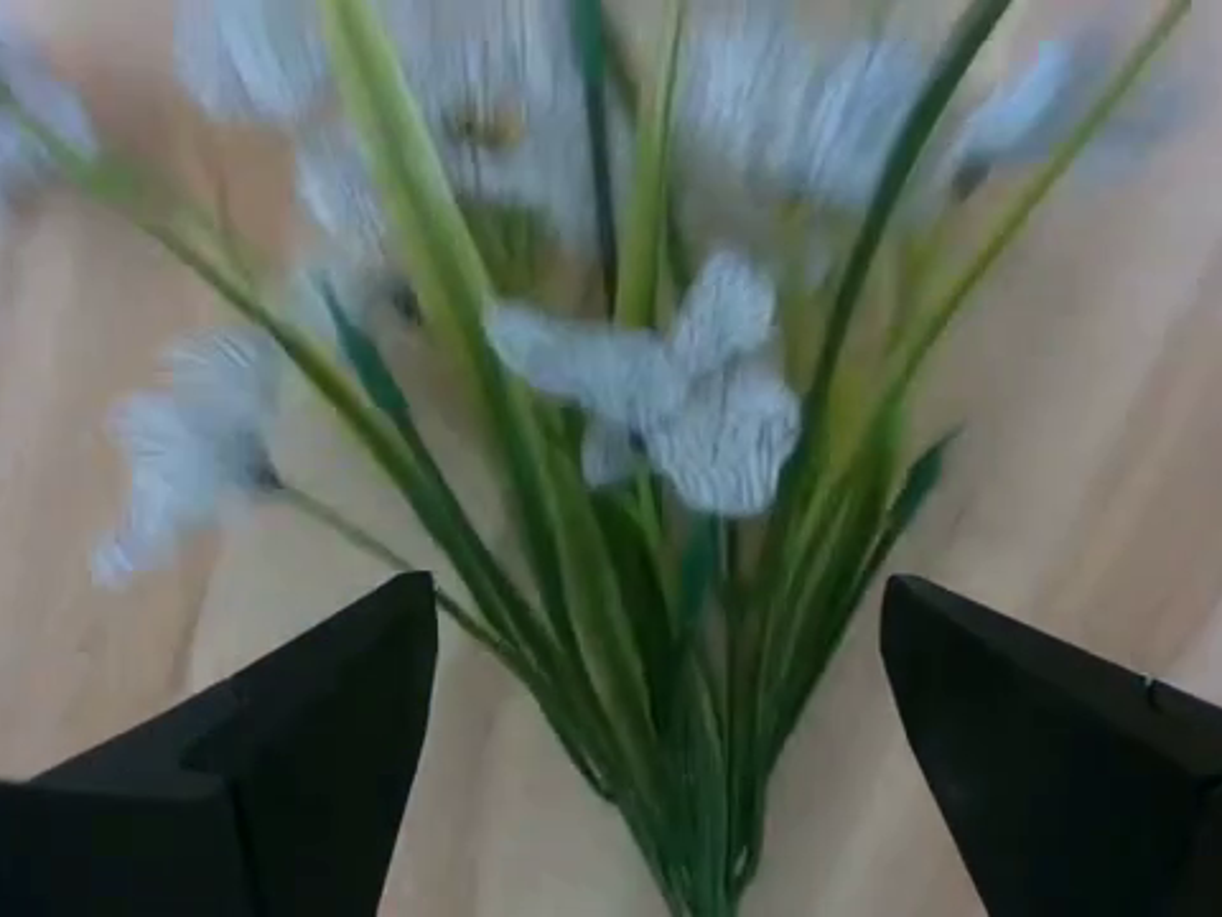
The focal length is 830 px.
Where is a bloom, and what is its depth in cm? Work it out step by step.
Position in the image: (187, 429)
Opposite edges: (142, 395), (218, 512)
Size in pixels = √((218 - 142)² + (512 - 395)²) = 140 px
Actual size ≈ 2.6 cm
Depth = focal length × actual size / size in pixels = 830 × 2.6 / 140 = 15.4 cm
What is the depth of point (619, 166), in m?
0.13
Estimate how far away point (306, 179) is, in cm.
13.8
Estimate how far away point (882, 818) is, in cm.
19.3
